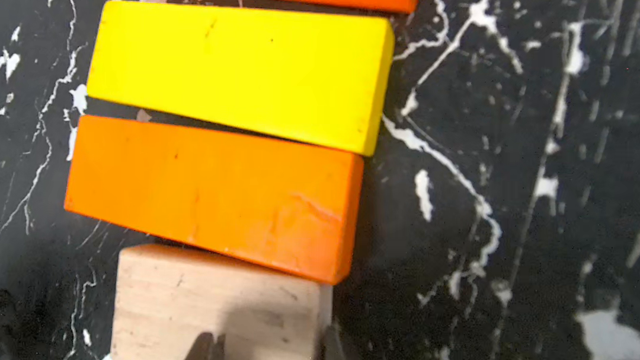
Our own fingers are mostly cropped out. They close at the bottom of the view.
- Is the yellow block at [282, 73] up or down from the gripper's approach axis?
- up
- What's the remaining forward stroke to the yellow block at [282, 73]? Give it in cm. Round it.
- about 3cm
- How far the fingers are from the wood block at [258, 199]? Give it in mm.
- about 34mm
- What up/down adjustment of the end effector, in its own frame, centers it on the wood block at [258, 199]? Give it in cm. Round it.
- up by 3cm
